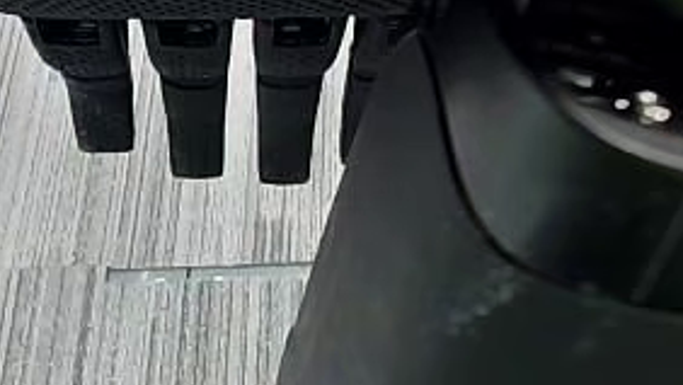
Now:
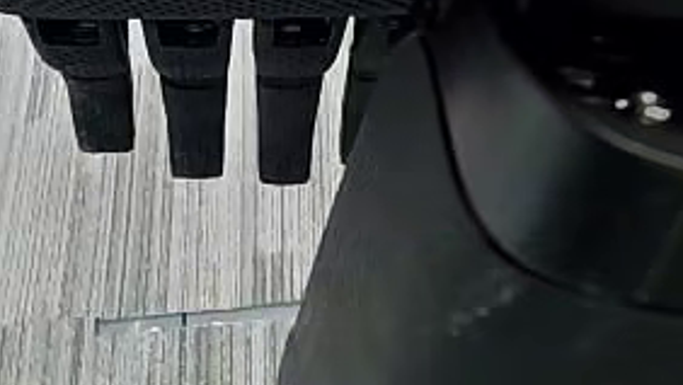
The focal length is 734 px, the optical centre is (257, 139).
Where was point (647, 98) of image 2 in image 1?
on the gripper
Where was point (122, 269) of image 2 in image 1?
[133, 224]
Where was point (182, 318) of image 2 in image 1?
[187, 271]
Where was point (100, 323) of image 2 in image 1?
[111, 271]
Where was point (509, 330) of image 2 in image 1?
on the gripper
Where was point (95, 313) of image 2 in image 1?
[107, 262]
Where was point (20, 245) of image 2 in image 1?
[39, 196]
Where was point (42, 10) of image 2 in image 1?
on the gripper
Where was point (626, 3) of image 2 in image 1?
on the gripper
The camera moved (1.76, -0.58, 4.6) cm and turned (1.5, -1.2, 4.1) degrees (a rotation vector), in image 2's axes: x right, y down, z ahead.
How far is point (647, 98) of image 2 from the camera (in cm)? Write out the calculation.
Match in image 1: it moves with the camera, so can't triangulate
Depth by eye ≈ 5.7 cm
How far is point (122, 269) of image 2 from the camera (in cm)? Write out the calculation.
Match in image 1: (133, 224)
Lens distortion: small
Without the rotation = (133, 224) rotated by (-1.5, 1.2, -4.1) degrees = (155, 251)
Shift in x = 155 - 122 = 33 px
Pixels from centre = 155 - 257 = -102 px
Depth = (focal length × move right - pixels from centre × move ahead) / shift = (734 × 1.76 - (-102) × 4.6) / 33 = (1291.84 - (-469.2)) / 33 = 1761.04 / 33 = 53.4 cm
